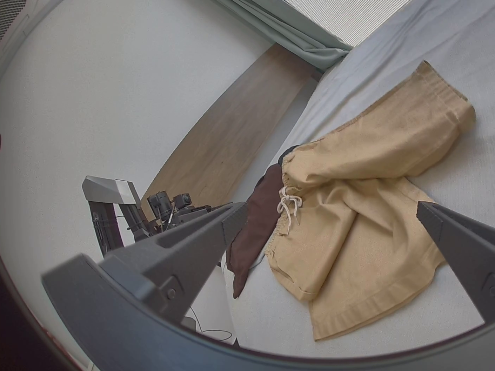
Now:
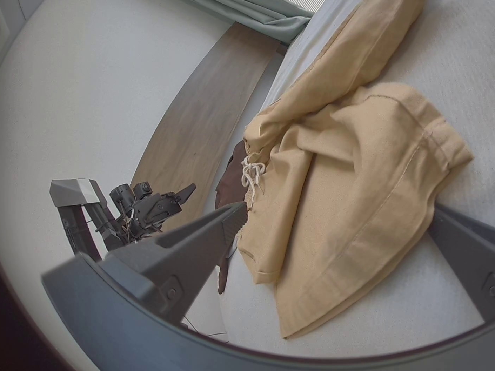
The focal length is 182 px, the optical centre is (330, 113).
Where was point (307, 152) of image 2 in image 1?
[353, 210]
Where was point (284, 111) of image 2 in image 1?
[334, 171]
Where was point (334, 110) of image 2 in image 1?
[381, 188]
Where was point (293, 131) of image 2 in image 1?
[341, 189]
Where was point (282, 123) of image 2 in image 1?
[330, 178]
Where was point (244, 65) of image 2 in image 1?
[279, 86]
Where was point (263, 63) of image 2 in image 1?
[297, 86]
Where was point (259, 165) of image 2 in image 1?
[297, 199]
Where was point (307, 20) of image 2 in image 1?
[344, 53]
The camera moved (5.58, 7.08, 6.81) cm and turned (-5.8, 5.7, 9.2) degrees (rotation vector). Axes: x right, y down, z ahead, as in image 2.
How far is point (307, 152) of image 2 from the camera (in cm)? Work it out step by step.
Match in image 1: (353, 210)
Lens distortion: too large to triangulate
Estimated depth ≈ 19.8 cm
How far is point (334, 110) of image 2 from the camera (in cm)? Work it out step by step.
Match in image 1: (381, 188)
Lens distortion: too large to triangulate
Estimated depth ≈ 18.6 cm
